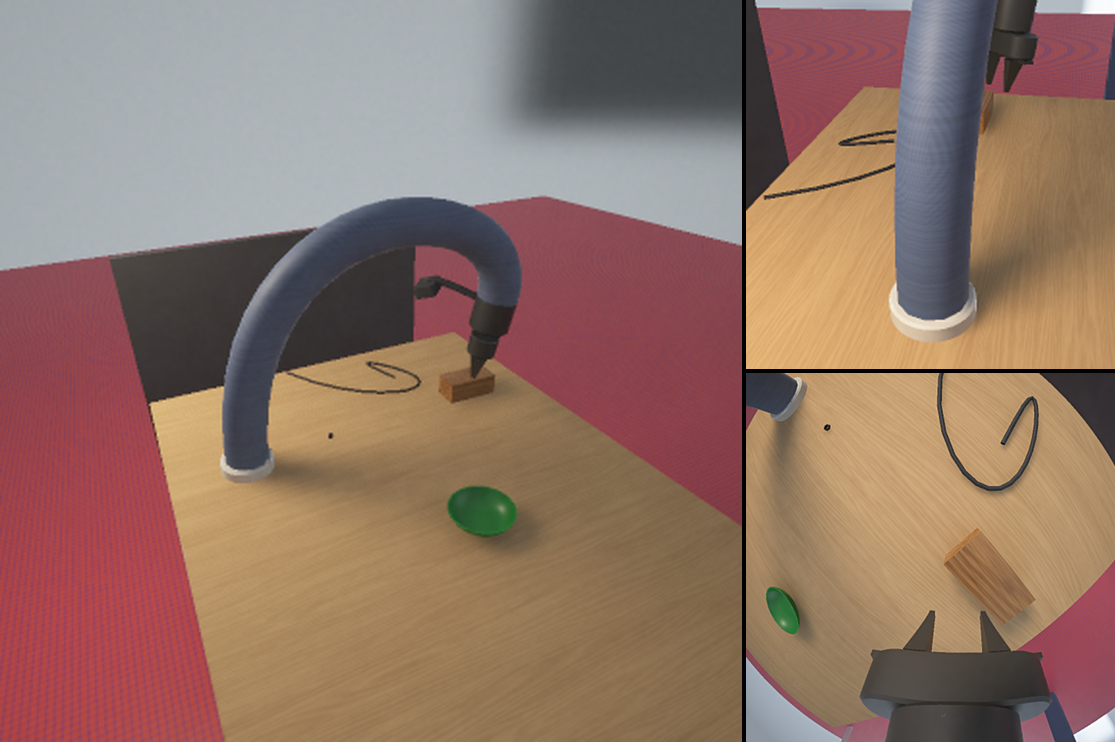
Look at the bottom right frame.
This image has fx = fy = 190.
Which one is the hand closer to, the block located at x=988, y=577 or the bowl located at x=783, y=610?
The block
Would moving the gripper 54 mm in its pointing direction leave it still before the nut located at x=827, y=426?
Yes
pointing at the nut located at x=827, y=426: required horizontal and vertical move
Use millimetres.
Left: 192 mm, then up: 216 mm
